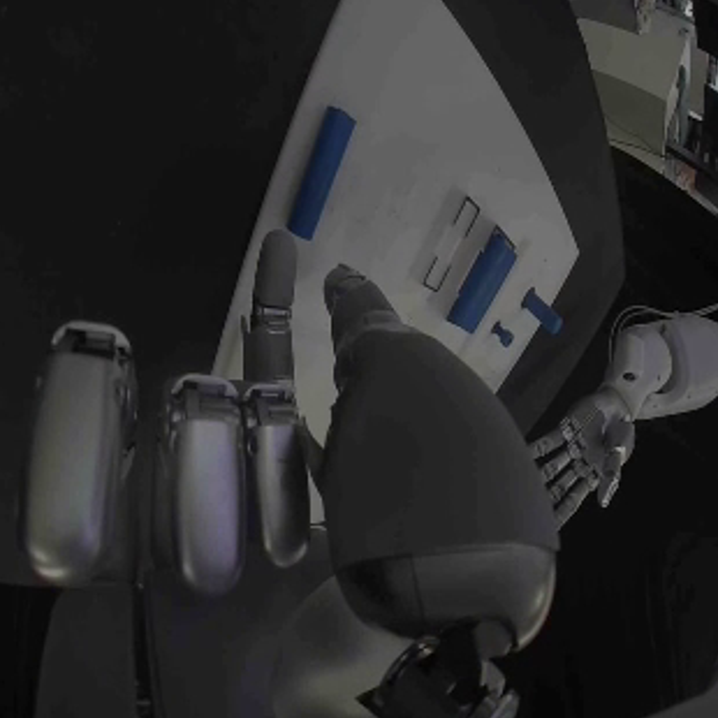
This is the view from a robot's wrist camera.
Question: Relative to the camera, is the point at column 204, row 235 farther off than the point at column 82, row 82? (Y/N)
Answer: Y

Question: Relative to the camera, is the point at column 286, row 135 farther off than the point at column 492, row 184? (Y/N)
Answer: N

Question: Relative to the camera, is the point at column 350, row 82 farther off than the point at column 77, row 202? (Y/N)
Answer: Y

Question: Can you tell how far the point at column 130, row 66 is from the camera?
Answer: 7.8 cm

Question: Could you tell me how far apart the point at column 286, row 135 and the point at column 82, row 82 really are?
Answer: 9.2 cm

